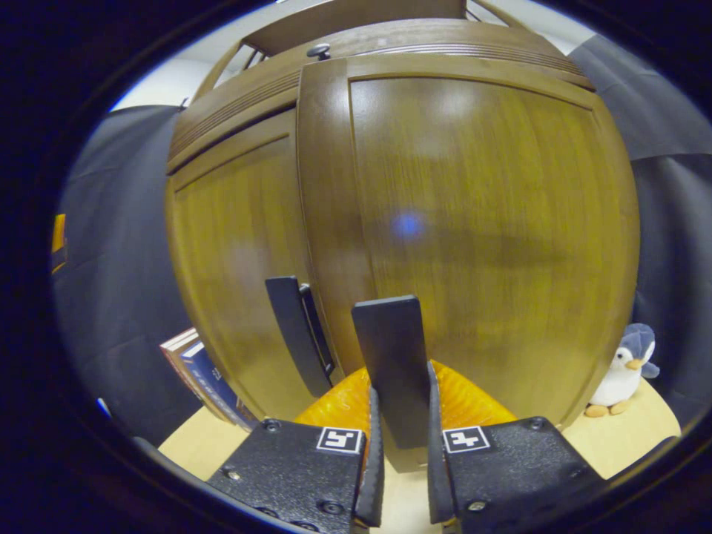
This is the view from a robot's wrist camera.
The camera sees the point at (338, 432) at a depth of 6.7 cm.
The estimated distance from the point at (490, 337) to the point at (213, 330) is 32.0 cm.
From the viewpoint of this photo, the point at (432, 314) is 17.3 cm away.
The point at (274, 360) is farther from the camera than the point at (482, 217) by 10.2 cm.
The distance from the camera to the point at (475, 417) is 7.0 cm.
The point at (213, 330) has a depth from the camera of 26.6 cm.
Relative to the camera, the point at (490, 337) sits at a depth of 16.8 cm.
